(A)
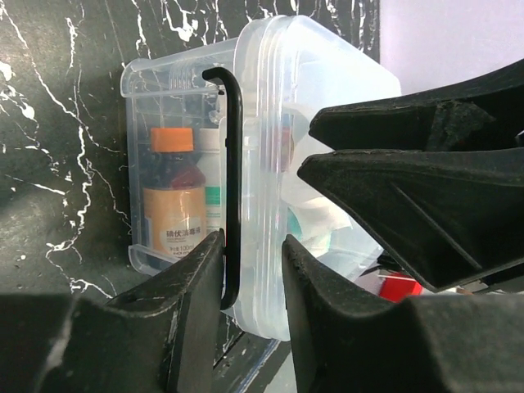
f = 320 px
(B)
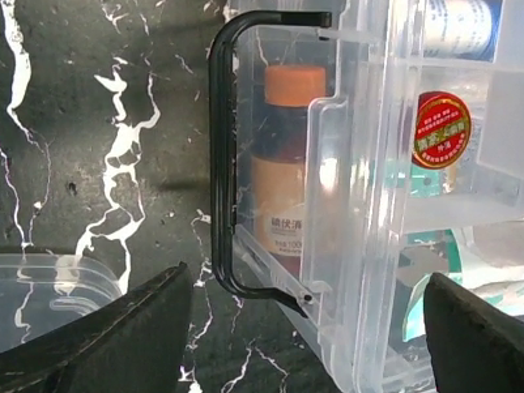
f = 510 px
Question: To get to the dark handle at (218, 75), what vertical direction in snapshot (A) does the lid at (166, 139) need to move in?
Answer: up

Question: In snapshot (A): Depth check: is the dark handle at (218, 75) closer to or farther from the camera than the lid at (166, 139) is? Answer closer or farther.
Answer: closer

